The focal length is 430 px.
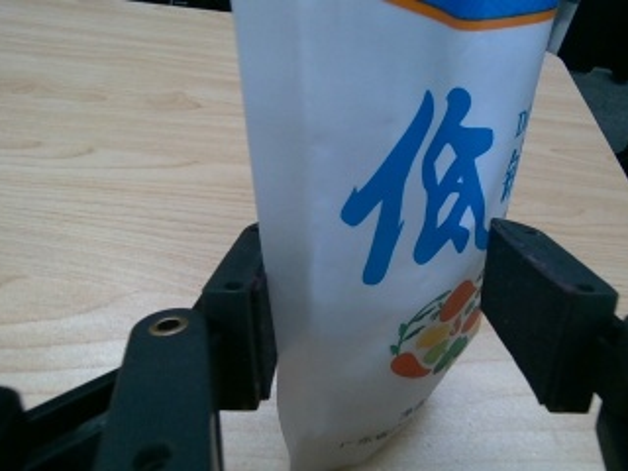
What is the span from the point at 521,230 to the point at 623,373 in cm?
3.6

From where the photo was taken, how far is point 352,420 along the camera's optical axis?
118mm

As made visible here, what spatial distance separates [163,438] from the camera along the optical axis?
0.050 meters

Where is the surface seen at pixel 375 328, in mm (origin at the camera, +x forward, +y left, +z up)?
(92, -14, -20)

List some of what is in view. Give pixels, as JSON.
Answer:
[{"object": "carton", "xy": [379, 226]}]

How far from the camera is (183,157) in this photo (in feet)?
0.876

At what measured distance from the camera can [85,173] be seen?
0.256 m

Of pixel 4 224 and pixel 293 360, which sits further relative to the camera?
pixel 4 224

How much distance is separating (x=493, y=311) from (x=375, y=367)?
33 mm

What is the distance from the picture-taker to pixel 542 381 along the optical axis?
0.248ft

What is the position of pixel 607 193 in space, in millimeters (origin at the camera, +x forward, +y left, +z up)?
(250, -184, 26)

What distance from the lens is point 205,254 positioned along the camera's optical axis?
0.216 meters

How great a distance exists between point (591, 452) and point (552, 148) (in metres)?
0.203

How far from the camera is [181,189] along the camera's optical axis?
0.248 metres

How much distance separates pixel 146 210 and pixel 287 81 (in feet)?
0.661

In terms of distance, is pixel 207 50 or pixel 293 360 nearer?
pixel 293 360

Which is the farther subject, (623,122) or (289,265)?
(623,122)

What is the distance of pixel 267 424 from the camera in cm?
16.0
